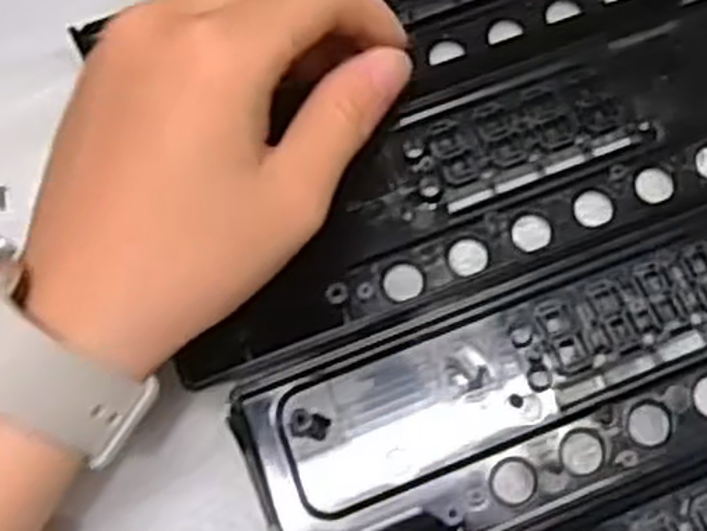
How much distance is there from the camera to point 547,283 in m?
0.30

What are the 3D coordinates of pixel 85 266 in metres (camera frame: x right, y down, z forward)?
(-0.062, 0.000, 0.238)

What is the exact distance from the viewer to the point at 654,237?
29.9 centimetres

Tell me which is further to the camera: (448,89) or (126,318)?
(448,89)

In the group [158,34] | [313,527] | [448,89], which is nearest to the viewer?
[158,34]

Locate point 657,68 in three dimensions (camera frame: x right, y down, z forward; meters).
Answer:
(0.103, -0.067, 0.315)

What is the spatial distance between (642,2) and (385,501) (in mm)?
188

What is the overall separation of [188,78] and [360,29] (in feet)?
0.20

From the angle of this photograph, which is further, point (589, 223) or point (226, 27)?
point (589, 223)

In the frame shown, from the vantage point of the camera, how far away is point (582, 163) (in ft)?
1.01

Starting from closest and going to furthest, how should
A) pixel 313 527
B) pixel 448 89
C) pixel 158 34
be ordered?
pixel 158 34 → pixel 313 527 → pixel 448 89

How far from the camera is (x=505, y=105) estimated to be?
12.33 inches

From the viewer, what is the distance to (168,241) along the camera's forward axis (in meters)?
0.24

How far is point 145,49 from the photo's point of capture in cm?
23.6

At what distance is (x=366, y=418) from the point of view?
29.2cm

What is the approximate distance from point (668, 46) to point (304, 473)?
18.3 cm

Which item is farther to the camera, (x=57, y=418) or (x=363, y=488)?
(x=363, y=488)

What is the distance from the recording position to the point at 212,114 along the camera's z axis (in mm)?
237

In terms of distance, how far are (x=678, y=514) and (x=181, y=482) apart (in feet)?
0.47

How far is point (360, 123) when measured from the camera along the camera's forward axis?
27.2cm

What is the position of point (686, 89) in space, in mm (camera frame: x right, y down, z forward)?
(112, -59, 312)

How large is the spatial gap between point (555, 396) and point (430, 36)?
0.422ft

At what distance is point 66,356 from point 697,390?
0.581ft
